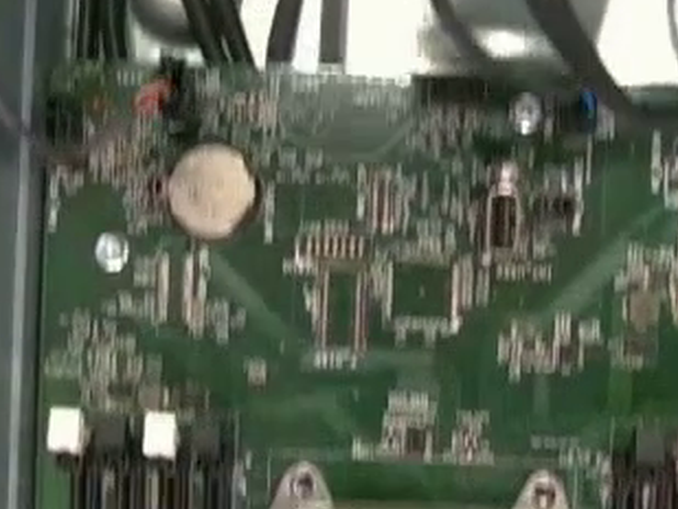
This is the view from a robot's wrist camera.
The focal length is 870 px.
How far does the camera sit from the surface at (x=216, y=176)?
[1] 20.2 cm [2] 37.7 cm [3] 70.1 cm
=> [1] 20.2 cm
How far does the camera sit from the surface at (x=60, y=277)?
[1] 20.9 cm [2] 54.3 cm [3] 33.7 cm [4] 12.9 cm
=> [1] 20.9 cm
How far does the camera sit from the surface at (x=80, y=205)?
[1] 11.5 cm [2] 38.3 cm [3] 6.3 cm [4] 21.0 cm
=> [4] 21.0 cm
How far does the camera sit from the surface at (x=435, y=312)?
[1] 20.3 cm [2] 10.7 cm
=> [1] 20.3 cm
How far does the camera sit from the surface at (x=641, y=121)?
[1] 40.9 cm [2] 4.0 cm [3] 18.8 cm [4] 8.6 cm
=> [3] 18.8 cm
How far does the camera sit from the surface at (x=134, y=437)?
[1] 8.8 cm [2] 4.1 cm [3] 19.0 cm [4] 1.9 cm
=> [3] 19.0 cm
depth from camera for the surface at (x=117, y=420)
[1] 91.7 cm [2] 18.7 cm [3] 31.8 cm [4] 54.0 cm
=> [2] 18.7 cm
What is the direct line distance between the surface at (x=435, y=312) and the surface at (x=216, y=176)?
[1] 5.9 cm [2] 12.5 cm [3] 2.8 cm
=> [1] 5.9 cm
